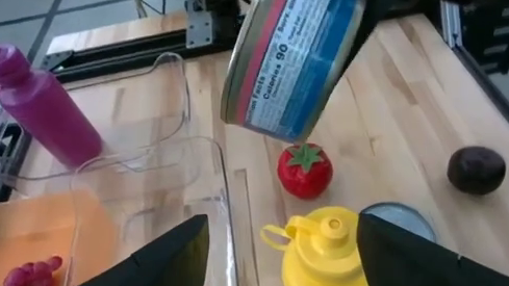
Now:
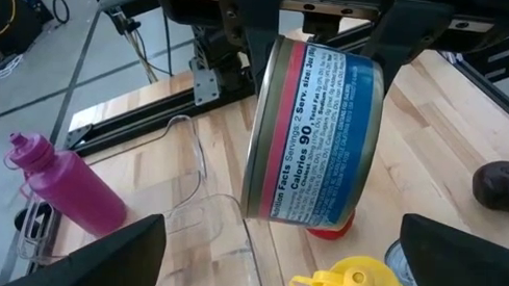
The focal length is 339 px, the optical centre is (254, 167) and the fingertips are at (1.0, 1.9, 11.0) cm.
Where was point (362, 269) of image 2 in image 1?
[339, 217]
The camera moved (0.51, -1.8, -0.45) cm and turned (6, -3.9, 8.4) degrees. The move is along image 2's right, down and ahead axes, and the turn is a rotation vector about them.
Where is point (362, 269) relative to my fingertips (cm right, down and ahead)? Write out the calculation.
Same point in image 1: (339, 217)
Lens distortion: small
Corrected for the turn = (339, 217) rotated by (-6, 3.9, -8.4) degrees = (375, 240)
Parallax in y = 240 - 269 = -29 px
Pixels from centre = 240 - 167 = 73 px
Depth = (focal length * move down - pixels from centre * move ahead) / parallax = (339 * (-1.8) - 73 * (-0.45)) / (-29) = (-610.2 - (-32.85)) / (-29) = -577.35 / (-29) = 19.9 cm
Right of the camera = (x - centre x) * depth / focal length = (362 - 254) * 19.9 / 339 = 6.3 cm
Down from the camera = (y - centre y) * depth / focal length = (269 - 167) * 19.9 / 339 = 6.0 cm
Offset = (right, down, depth) - fingertips = (6.3, 6.0, 19.9) - (1.0, 1.9, 11.0) = (5.3, 4.1, 8.9) cm
Would the fingertips close on that exact spot? no
